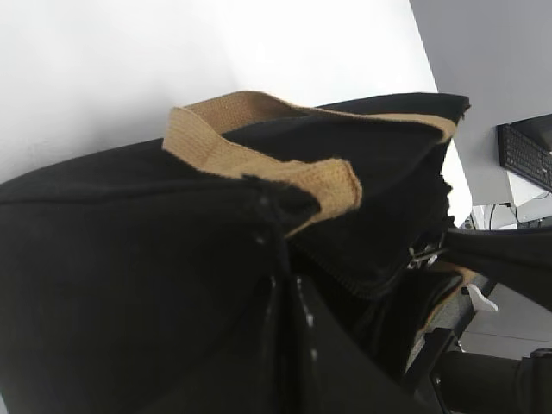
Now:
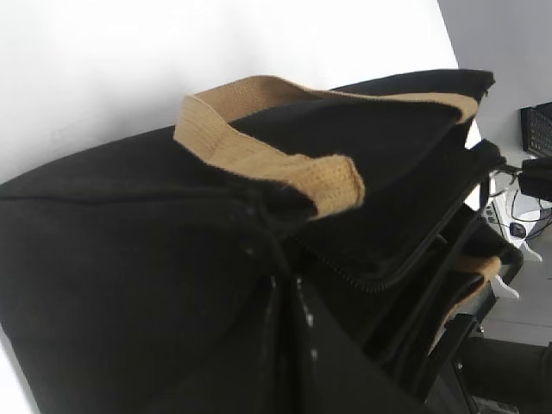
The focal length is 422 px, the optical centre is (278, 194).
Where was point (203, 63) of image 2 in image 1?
[187, 79]
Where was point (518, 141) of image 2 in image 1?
[495, 157]
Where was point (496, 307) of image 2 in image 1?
[475, 321]
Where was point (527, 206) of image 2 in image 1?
[504, 220]
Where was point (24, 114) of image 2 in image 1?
[3, 128]
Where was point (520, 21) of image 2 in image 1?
[496, 41]
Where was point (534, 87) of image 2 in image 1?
[510, 105]
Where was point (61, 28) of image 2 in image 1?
[43, 43]
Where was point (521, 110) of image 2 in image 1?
[497, 127]
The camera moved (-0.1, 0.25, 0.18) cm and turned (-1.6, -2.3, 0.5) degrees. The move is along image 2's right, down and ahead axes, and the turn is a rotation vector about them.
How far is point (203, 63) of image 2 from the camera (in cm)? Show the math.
In image 1: (187, 79)
Lens distortion: small
Without the rotation = (187, 79) rotated by (1.6, 2.3, -0.5) degrees = (203, 68)
Parallax in y = 68 − 63 = 5 px, too small to triangulate
Estimated depth ≈ 29.4 cm
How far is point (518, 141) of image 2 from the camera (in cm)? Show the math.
In image 1: (495, 157)
Lens distortion: small
Without the rotation = (495, 157) rotated by (1.6, 2.3, -0.5) degrees = (517, 142)
Parallax in x = 517 − 518 = -1 px, too small to triangulate
Estimated depth ≈ 100.7 cm
